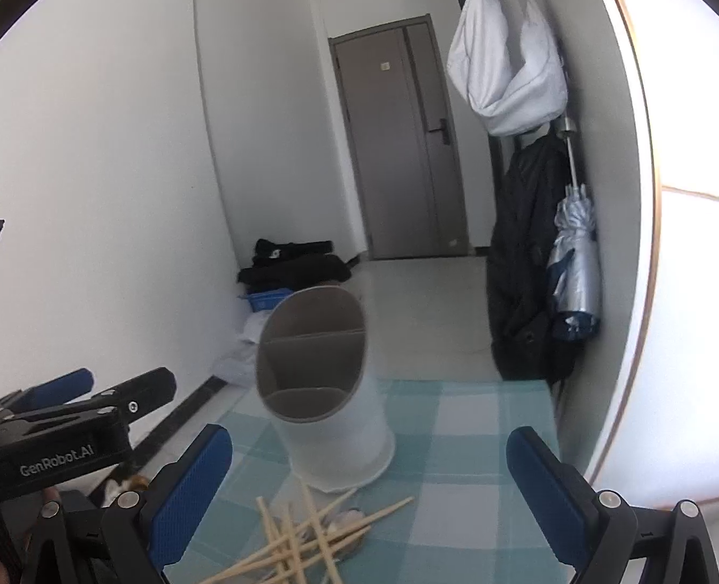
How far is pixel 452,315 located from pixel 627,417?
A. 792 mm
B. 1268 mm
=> B
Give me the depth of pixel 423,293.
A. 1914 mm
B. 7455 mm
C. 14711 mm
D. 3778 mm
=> A
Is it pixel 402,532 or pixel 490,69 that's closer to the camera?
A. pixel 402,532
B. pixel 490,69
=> A
